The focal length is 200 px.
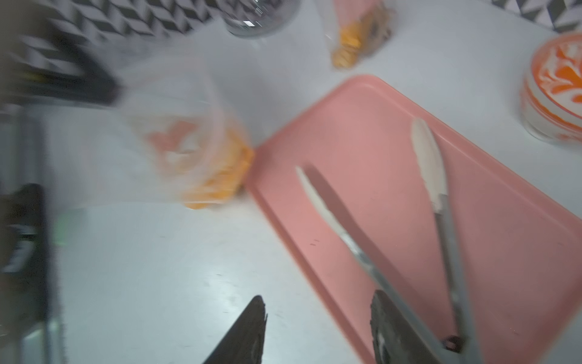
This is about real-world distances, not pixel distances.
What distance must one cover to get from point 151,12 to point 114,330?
0.506 metres

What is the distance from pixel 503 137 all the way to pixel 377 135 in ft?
0.457

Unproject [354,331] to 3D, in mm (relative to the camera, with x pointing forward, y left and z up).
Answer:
(178, -46, -117)

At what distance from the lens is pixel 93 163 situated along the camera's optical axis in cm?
31.0

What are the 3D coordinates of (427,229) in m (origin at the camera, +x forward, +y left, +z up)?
(0.204, -0.126, -0.039)

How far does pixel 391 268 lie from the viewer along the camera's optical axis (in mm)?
194

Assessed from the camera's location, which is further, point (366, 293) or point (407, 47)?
point (407, 47)

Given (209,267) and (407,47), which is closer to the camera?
(209,267)

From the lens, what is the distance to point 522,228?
0.192 metres

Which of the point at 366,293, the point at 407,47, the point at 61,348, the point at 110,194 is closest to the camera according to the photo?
the point at 366,293

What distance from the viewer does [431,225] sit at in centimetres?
20.5

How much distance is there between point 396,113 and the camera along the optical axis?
270 mm

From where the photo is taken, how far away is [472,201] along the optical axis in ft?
0.686

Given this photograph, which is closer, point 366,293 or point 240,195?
point 366,293

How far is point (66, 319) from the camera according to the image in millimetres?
223

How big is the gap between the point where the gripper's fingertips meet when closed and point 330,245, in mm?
120

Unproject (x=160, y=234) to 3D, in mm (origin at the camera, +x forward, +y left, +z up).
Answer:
(247, 171, -53)

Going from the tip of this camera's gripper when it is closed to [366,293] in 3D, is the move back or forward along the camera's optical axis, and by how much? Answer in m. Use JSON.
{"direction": "forward", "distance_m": 0.094}

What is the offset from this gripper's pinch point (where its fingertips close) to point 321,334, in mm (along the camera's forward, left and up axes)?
(88, -13, -71)

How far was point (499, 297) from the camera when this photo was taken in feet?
0.567

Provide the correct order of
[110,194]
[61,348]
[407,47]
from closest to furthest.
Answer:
[61,348]
[110,194]
[407,47]

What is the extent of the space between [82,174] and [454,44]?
0.594 metres

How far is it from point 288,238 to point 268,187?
65 millimetres

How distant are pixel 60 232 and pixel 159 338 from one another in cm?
20.8

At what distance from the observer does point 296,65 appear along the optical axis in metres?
0.341

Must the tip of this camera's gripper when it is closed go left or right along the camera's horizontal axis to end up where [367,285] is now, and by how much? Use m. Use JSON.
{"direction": "right", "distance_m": 0.057}

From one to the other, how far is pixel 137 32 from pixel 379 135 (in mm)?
508
